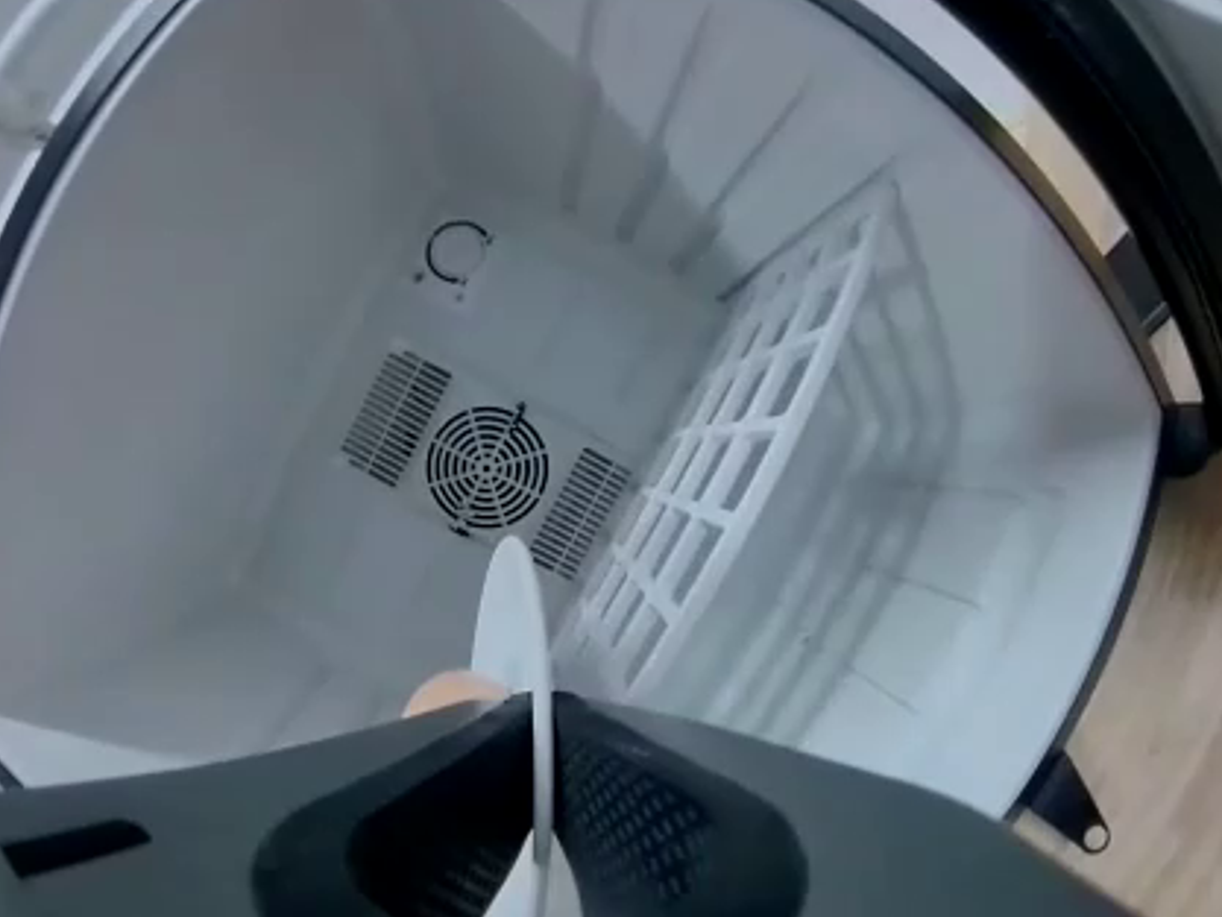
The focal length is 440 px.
* **object width the fan vent seen at (490, 461):** 8.3 cm
* **range to the fan vent seen at (490, 461):** 29.0 cm
